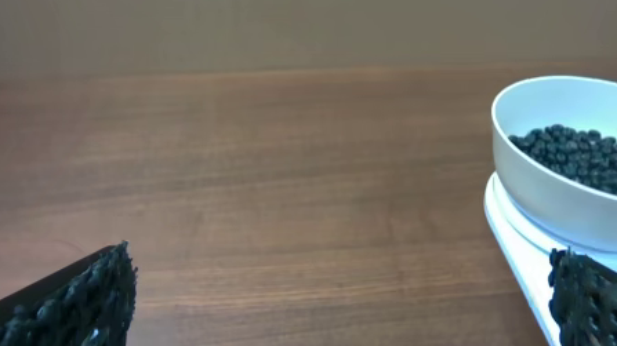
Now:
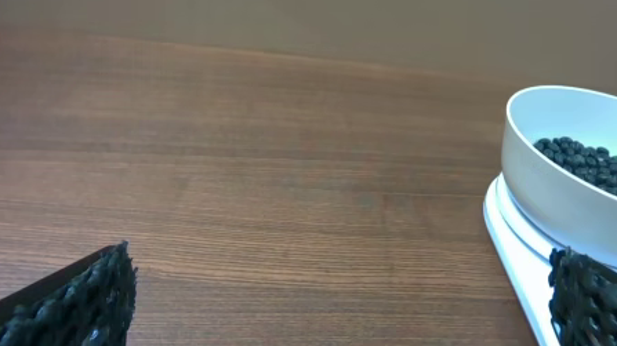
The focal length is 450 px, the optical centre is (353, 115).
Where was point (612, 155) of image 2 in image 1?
[603, 136]
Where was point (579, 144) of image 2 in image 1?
[570, 129]
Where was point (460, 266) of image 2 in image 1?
[466, 265]
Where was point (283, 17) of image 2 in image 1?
[274, 34]
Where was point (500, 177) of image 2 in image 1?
[495, 175]
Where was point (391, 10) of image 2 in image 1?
[377, 12]
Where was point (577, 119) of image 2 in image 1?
[567, 105]
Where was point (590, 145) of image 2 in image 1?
[581, 129]
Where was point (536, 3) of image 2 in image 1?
out of view
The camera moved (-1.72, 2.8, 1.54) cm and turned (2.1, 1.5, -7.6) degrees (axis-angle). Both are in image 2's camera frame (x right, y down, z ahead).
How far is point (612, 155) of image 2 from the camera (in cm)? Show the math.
Same point in image 1: (603, 136)
Lens distortion: small
With the camera's turn undone = (603, 136) rotated by (-2.1, -1.5, 7.6) degrees = (583, 184)
Parallax in x = 583 − 612 = -29 px
Pixels from centre = 583 − 353 = 230 px
Depth = (focal length × move right − pixels from centre × move ahead) / parallax = (450 × (-1.72) − 230 × 1.54) / (-29) = (-774 − 354.2) / (-29) = -1128.2 / (-29) = 38.9 cm
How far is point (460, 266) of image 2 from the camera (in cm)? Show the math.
Same point in image 1: (466, 265)
Lens distortion: small
With the camera's turn undone = (466, 265) rotated by (-2.1, -1.5, 7.6) degrees = (433, 296)
Parallax in y = 296 − 266 = 30 px
Pixels from centre = 296 − 115 = 181 px
Depth = (focal length × move down − pixels from centre × move ahead) / parallax = (450 × 2.8 − 181 × 1.54) / 30 = (1260 − 278.74) / 30 = 981.26 / 30 = 32.7 cm
